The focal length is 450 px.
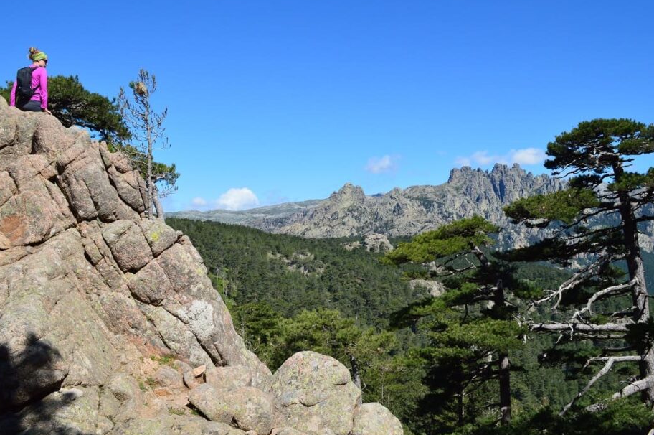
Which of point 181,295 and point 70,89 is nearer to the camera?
point 181,295

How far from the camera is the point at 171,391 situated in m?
10.8

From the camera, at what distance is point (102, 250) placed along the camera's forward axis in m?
12.0

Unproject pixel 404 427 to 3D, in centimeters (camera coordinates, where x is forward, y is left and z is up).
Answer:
(2815, -479, -1291)

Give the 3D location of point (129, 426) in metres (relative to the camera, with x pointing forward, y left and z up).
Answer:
(8.65, 3.74, -3.94)

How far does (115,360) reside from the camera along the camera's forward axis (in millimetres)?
10501

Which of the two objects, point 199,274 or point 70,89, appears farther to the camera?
point 70,89

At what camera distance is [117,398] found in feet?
30.4

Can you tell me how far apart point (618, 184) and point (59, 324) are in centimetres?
1376

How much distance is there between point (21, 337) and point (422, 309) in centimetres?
1115

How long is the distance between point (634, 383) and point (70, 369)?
13889mm

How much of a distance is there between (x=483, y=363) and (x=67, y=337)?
12.3 meters

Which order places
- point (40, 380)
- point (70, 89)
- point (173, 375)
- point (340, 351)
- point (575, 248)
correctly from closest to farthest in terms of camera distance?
point (40, 380), point (173, 375), point (575, 248), point (70, 89), point (340, 351)

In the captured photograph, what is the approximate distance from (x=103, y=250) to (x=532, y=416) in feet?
40.8

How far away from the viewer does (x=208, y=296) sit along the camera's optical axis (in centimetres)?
1284

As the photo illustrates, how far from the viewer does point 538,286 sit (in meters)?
15.0

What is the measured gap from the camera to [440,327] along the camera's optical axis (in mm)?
16777

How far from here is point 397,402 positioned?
153 ft

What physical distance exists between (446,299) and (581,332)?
3.98 m

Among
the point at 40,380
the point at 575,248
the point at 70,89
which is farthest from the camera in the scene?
the point at 70,89

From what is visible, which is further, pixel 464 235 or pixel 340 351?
pixel 340 351

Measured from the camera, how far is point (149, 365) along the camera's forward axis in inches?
439

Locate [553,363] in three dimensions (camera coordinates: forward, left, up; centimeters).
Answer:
(1425, -709, -456)
